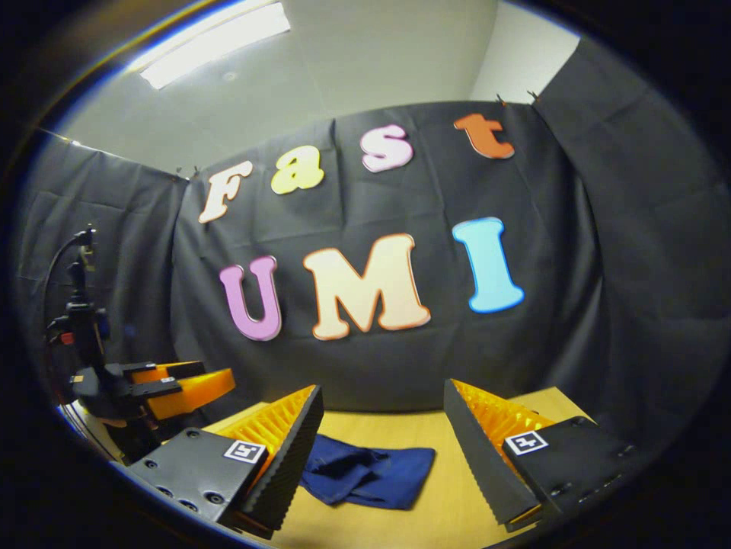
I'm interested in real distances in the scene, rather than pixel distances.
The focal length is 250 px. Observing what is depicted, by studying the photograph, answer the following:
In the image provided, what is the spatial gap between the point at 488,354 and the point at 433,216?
1.687 ft

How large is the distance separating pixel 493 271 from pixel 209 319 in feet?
3.41

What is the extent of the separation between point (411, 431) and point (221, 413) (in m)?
0.94

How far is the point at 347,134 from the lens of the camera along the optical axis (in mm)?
897

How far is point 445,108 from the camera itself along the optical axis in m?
0.83

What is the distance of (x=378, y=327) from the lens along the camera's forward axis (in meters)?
0.70

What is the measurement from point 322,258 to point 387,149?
541mm

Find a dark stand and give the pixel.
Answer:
(80, 305)

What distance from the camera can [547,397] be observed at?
0.49 metres

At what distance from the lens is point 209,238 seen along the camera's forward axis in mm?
871

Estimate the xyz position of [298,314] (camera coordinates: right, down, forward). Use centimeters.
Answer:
(-22.0, 14.6, 76.3)

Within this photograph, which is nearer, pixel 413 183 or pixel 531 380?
pixel 531 380

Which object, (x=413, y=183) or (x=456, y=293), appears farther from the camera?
(x=413, y=183)

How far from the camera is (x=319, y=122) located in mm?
946

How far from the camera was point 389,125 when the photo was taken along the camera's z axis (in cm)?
86.3

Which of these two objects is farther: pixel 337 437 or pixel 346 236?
pixel 346 236

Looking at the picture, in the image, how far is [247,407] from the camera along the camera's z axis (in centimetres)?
82.2

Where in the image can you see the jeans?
(369, 474)

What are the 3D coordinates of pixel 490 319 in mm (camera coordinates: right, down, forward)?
(357, 144, 620)
